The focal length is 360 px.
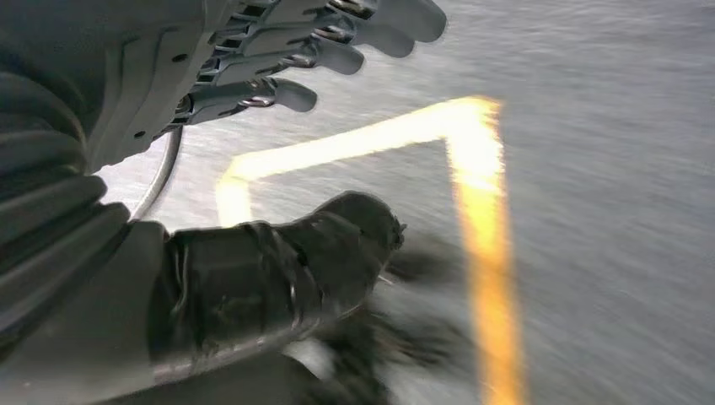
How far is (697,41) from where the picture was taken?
0.300m

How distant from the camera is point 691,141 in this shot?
30.5 centimetres

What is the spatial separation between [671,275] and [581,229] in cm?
7.9

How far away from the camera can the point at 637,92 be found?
320mm

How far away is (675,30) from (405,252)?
1.056 ft

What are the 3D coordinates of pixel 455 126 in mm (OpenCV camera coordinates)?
(106, -79, 397)

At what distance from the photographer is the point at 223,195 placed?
56.7cm

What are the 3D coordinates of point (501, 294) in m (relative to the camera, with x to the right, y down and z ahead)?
(0.152, 0.100, 0.385)

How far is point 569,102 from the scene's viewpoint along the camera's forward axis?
1.132ft

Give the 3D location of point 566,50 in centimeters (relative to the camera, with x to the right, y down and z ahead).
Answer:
(19.8, -14.3, 34.4)

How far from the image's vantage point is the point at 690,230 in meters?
0.309

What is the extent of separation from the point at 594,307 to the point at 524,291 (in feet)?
0.204

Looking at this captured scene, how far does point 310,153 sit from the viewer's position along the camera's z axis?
0.487m

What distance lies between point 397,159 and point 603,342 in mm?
277

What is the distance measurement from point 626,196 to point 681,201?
1.55 inches

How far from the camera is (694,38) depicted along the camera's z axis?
11.83 inches

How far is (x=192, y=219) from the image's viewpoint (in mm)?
604

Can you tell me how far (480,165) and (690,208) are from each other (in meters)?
0.179
